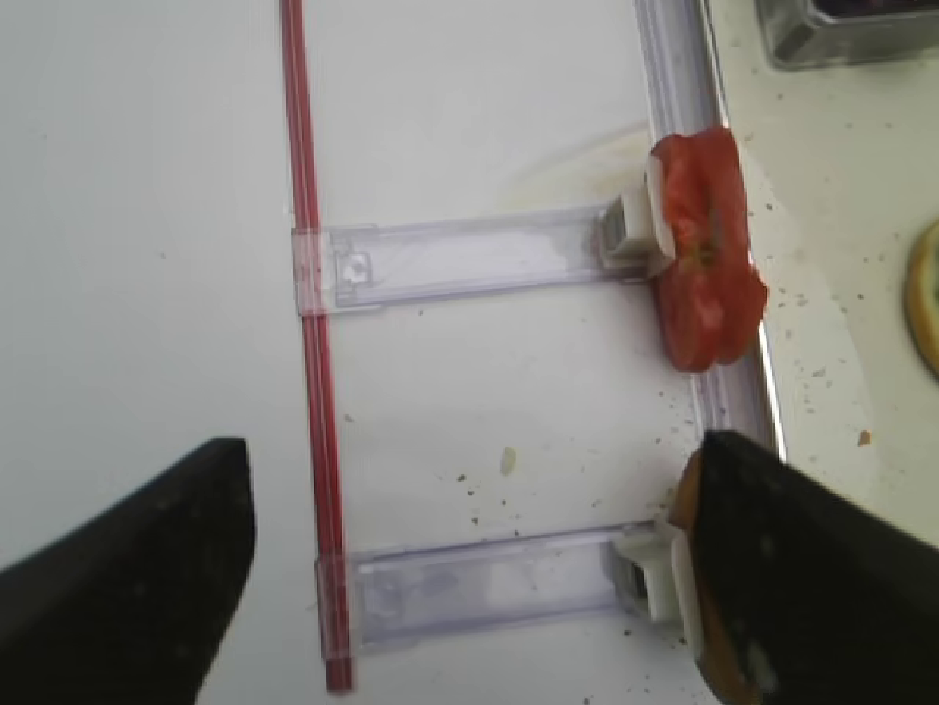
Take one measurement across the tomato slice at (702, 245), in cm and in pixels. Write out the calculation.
Physical span: about 8.8 cm
Opposite edges: (682, 135), (725, 363)
Apparent span = sqrt((725 - 682)^2 + (363 - 135)^2) = 232 px
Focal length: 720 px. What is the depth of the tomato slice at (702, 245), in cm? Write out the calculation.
Distance from the camera = focal length * physical span / apparent span = 720 * 8.8 / 232 = 27.3 cm
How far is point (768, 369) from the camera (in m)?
0.311
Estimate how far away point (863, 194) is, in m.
0.325
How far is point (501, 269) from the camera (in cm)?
31.8
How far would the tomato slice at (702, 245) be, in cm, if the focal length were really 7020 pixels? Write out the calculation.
Distance from the camera = focal length * physical span / apparent span = 7020 * 8.8 / 232 = 266.3 cm
